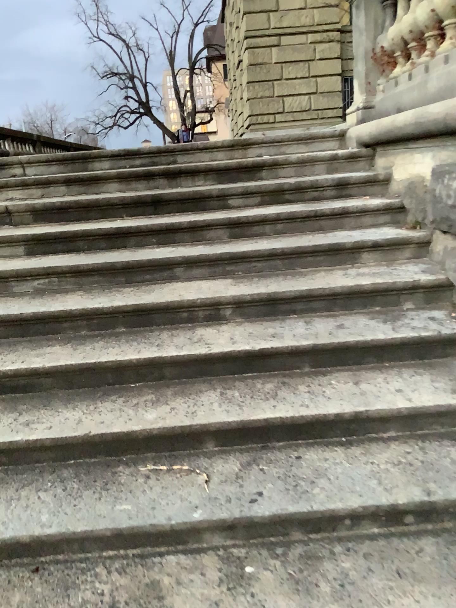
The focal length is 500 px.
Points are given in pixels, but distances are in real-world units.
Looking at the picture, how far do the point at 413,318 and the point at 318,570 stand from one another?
1144mm

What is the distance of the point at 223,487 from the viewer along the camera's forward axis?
1.64 metres

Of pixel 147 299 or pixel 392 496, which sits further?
pixel 147 299

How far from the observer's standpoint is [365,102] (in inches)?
147

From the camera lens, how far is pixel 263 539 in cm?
159

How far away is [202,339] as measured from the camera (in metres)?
2.16

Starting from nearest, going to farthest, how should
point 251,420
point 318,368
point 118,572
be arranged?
point 118,572
point 251,420
point 318,368

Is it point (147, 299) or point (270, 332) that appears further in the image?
point (147, 299)

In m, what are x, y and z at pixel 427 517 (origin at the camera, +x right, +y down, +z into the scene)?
(0.64, 0.71, 1.61)

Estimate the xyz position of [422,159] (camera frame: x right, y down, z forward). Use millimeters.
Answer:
(976, -689, 2502)

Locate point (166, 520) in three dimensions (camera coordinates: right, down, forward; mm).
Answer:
(-189, 695, 1567)

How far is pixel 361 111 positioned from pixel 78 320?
2.71 m

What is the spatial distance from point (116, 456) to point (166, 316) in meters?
0.76

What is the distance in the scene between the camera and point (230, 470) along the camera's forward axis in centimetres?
171

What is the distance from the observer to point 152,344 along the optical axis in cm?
214

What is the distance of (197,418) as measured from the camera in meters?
1.82

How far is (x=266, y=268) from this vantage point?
254 cm

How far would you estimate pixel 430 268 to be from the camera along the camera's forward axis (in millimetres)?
2416

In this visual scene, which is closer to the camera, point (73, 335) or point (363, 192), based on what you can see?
point (73, 335)

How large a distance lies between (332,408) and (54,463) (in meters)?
1.02

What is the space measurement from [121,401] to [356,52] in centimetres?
323

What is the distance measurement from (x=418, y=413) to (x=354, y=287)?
715 mm

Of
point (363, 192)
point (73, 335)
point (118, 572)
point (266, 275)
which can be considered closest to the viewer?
point (118, 572)
